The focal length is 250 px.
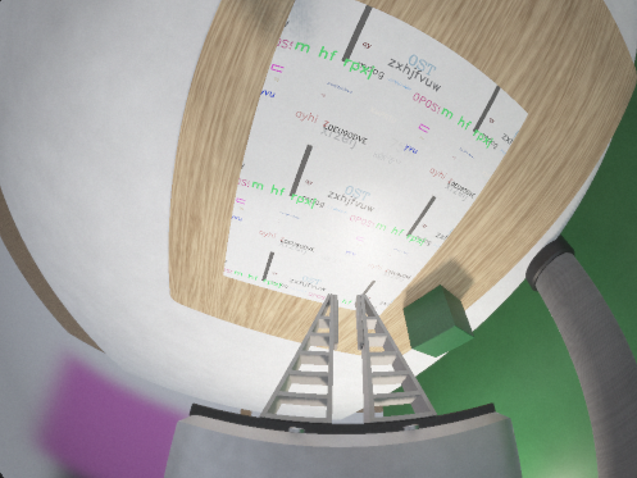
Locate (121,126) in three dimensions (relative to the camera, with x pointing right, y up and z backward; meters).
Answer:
(-0.189, 0.107, -0.165)

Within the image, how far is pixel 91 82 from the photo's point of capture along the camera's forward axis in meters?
0.131

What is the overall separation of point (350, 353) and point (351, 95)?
1.274 ft

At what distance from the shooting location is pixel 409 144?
0.176 metres

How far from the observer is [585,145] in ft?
0.473

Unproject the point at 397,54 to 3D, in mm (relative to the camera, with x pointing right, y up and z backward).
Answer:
(55, 129, -133)

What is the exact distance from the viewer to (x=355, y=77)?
147 millimetres

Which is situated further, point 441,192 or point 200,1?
point 441,192

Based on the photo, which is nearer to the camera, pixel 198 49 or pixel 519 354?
pixel 198 49

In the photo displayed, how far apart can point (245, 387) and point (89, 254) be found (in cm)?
52.7

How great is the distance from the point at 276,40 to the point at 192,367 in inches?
26.81

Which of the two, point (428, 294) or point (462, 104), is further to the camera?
point (428, 294)

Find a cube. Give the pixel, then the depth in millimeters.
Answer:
(437,323), 251 millimeters

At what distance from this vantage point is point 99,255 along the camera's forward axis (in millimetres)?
280

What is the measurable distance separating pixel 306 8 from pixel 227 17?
2.24 inches

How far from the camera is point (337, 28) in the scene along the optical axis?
0.409ft

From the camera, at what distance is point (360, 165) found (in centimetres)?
19.1

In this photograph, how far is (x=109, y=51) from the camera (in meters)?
0.117
